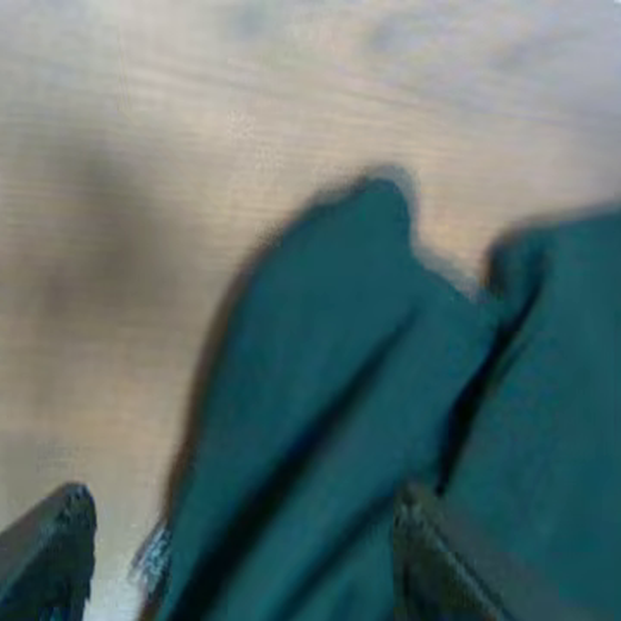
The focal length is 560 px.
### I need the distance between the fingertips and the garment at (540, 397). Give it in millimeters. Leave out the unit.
293

